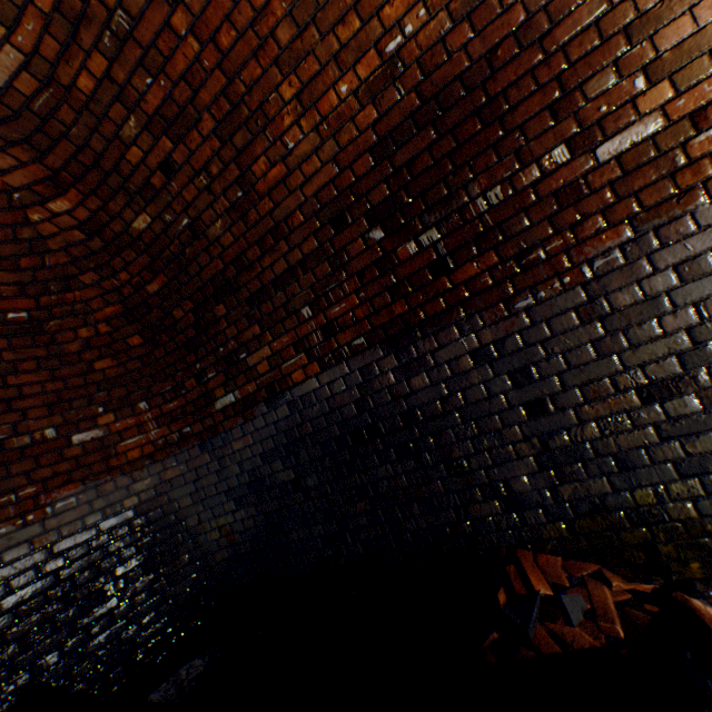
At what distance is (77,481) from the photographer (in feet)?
9.31

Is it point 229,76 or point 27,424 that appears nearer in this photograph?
point 229,76

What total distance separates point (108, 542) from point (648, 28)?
4.51 meters

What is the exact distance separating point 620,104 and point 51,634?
450cm

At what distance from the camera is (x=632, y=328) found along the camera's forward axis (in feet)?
5.51

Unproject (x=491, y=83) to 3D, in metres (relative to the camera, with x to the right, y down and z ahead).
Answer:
(0.66, -1.34, 1.75)

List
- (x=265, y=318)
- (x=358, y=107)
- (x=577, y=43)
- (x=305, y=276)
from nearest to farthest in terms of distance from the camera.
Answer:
(x=577, y=43) → (x=358, y=107) → (x=305, y=276) → (x=265, y=318)

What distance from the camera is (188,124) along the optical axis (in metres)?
2.19

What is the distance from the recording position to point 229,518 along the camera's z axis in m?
3.12

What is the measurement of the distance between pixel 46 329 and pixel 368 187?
9.13 ft

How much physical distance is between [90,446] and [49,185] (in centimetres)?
201

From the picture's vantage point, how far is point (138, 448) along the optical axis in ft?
10.4

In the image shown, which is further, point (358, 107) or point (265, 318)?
point (265, 318)

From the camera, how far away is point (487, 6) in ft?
5.40

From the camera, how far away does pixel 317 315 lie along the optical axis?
2457 millimetres

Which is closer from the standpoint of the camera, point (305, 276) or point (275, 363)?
point (305, 276)

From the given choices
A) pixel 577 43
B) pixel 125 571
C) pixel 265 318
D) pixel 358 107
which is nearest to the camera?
pixel 577 43

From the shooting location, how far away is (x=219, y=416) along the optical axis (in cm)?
305

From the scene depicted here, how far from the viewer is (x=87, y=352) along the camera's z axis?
3.05 m

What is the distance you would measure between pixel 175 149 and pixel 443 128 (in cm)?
168

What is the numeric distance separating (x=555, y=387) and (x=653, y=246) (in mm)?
768

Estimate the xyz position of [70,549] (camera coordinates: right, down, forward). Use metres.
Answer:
(-2.14, 1.44, 2.66)

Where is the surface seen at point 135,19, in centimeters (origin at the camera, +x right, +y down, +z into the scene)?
(-116, -176, 186)
